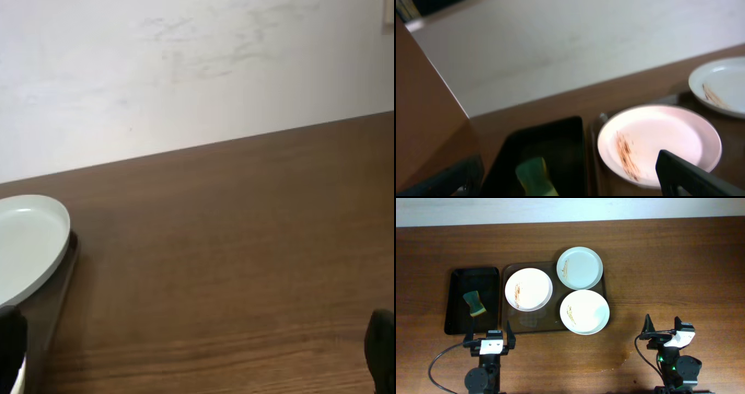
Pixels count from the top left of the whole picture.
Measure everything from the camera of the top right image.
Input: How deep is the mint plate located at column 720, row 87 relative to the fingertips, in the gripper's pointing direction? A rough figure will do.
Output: 0.28m
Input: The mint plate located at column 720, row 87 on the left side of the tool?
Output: No
